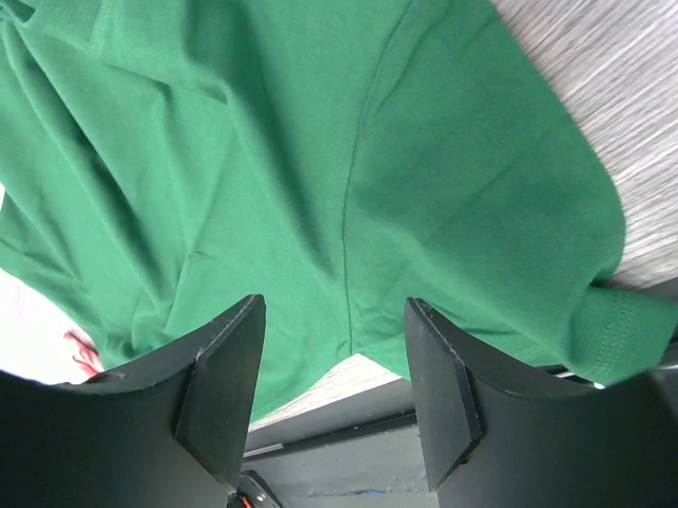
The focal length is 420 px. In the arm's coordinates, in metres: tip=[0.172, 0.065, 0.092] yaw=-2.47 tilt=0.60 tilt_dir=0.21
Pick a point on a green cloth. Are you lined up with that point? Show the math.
Green cloth: pixel (337, 159)
Spot straight below the gripper: (412, 219)
Error right in the picture ≈ -0.045 m
Error up in the picture ≈ 0.019 m
Picture right, in the arm's axes = (cos(yaw), sin(yaw)) = (cos(-2.47), sin(-2.47)) = (-0.783, -0.622)
Picture up, in the arm's axes = (-sin(yaw), cos(yaw)) = (0.622, -0.783)
Move = error right · picture right + error up · picture up = -0.045 · (-0.783, -0.622) + 0.019 · (0.622, -0.783) = (0.047, 0.013) m
Target = tip + move = (0.172, 0.065) + (0.047, 0.013) = (0.219, 0.078) m
Length of the move = √(0.047² + 0.013²) = 0.049 m
Lined up (within 0.02 m)? 0.049 ≥ 0.02, so no
